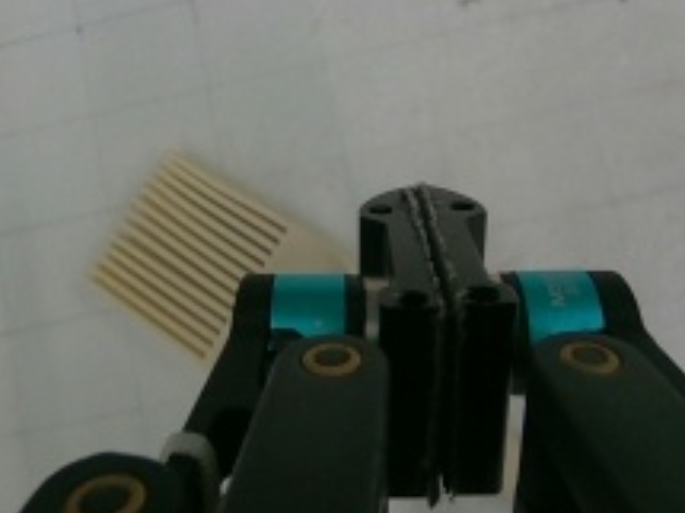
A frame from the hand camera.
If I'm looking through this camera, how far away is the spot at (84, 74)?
~5in.
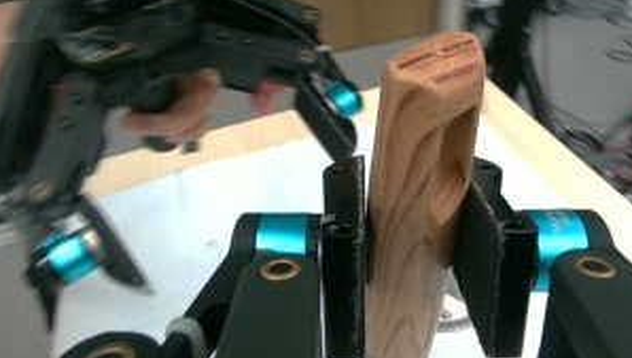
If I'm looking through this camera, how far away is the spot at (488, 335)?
~3in.
